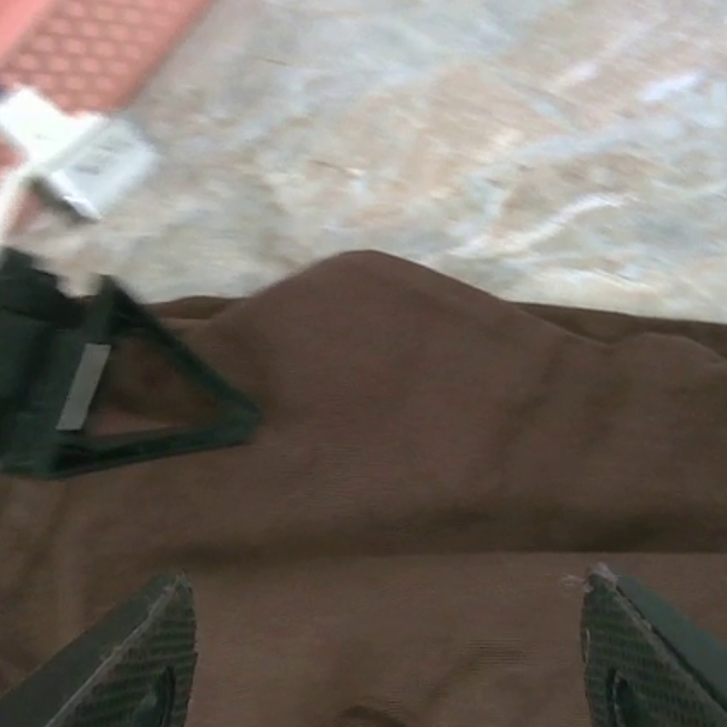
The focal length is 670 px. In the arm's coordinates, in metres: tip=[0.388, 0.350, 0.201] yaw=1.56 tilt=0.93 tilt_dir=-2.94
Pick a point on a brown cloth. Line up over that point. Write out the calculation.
Brown cloth: at (461, 446)
Spot straight below the gripper: (513, 647)
Gap right in the image ~ -0.016 m
Gap up in the image ~ 0.078 m
Image right, in the arm's axes = (cos(yaw), sin(yaw)) = (cos(1.56), sin(1.56)) = (0.011, 1.000)
Image up, in the arm's axes = (-sin(yaw), cos(yaw)) = (-1.000, 0.011)
Move = gap right * image right + gap up * image up = -0.016 * (0.011, 1.000) + 0.078 * (-1.000, 0.011) = (-0.078, -0.015) m
New position = tip + move = (0.388, 0.350) + (-0.078, -0.015) = (0.310, 0.335) m
Distance to move = sqrt((-0.078)**2 + (-0.015)**2) = 0.079 m
Lined up to begin with (within 0.02 m)? 0.079 >= 0.02, so no
